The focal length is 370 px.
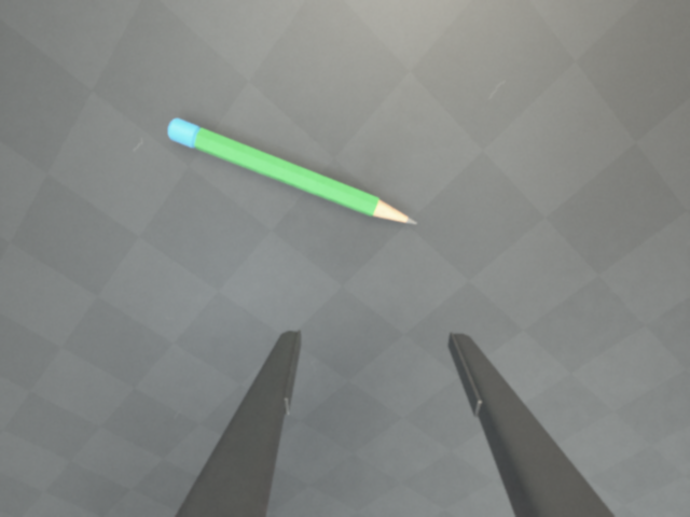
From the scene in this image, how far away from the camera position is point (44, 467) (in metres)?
0.215

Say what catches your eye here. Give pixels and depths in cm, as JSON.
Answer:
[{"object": "pencil", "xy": [280, 170], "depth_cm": 13.1}]

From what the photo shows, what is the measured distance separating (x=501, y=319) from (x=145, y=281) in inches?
6.28

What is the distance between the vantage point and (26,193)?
0.469 ft

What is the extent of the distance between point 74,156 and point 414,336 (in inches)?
6.16

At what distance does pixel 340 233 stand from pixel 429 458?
0.479 feet

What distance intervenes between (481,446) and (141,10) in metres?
0.247

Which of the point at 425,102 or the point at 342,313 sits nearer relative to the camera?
the point at 425,102

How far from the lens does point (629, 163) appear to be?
13.6 cm

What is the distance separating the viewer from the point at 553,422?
0.195 m

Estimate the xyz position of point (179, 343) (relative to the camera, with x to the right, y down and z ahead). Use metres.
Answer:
(-0.079, 0.040, 0.174)

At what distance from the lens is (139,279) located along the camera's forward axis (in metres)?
0.159

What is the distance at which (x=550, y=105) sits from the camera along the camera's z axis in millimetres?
127

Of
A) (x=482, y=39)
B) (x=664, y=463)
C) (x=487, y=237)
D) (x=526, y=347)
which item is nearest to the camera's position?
(x=482, y=39)

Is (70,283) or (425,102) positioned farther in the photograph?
(70,283)

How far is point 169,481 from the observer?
0.220 m

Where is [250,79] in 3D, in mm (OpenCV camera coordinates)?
(-32, -61, 125)

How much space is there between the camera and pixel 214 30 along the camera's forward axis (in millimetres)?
119
